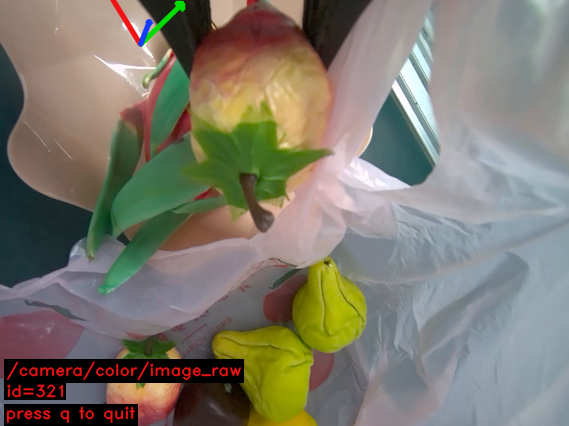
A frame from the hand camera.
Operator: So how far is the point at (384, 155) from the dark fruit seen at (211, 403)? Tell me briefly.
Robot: Close to 11.7 in.
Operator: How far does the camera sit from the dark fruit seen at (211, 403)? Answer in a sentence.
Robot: The camera is 7.6 in from the dark fruit seen at (211, 403).
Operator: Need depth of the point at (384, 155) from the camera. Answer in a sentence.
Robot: The camera is 11.7 in from the point at (384, 155).
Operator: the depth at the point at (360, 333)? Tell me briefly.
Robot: About 9.1 in from the camera.
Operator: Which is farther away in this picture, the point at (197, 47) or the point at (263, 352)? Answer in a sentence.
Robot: The point at (263, 352) is the farther one.
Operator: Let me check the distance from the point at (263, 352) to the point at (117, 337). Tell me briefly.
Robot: 5.1 in or so.
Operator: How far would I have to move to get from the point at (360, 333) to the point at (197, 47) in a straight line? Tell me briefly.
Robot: About 9.5 in apart.
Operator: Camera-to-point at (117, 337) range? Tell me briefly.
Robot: Estimated at 7.7 in.
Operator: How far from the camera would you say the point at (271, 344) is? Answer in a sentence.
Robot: It's roughly 8.6 in from the lens.
